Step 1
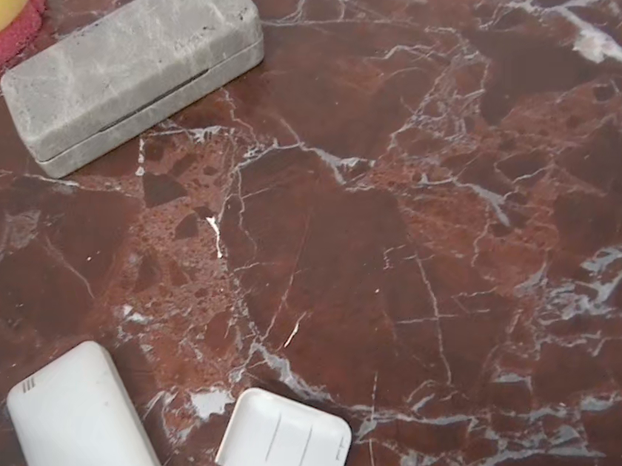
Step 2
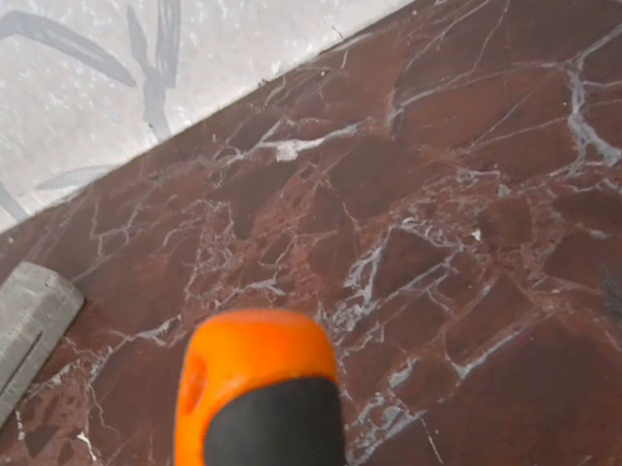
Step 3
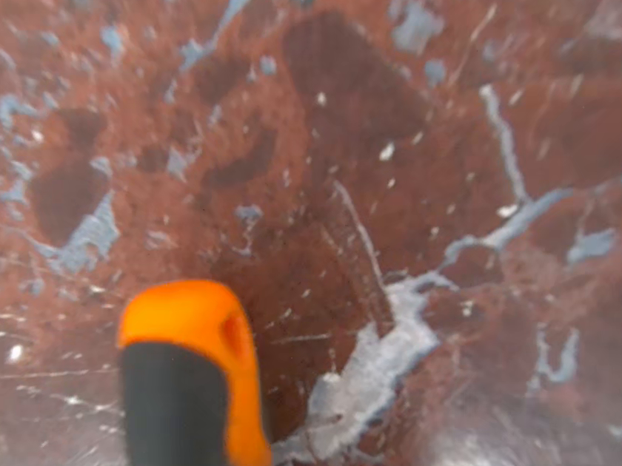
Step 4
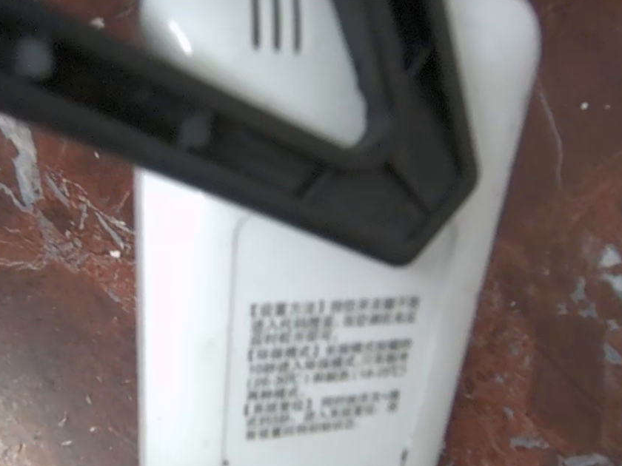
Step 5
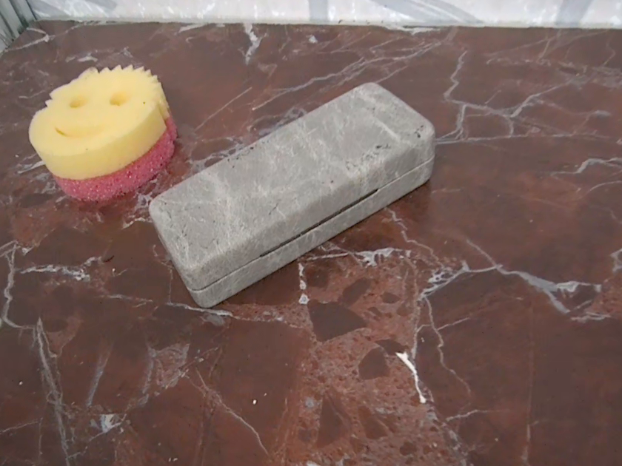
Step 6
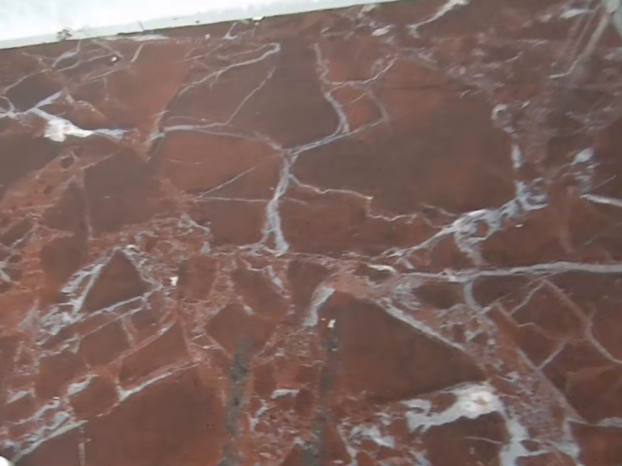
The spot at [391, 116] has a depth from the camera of 39.2 cm.
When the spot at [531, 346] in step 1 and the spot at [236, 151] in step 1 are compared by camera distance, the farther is the spot at [236, 151] in step 1.
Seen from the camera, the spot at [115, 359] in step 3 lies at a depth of 9.7 cm.
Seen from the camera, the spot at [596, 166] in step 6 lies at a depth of 36.7 cm.
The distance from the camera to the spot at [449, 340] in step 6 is 29.3 cm.
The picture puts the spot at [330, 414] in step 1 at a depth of 22.8 cm.
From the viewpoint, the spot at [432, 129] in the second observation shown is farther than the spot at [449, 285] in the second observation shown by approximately 7.9 cm.
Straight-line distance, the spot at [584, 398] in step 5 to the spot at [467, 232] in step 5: 10.1 cm.
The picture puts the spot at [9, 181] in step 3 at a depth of 9.6 cm.
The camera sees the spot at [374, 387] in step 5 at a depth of 23.5 cm.
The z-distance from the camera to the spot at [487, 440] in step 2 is 21.1 cm.
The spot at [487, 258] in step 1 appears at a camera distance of 27.0 cm.
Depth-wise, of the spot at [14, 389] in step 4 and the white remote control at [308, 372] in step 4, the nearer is the white remote control at [308, 372] in step 4.
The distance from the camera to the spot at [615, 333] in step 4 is 14.5 cm.
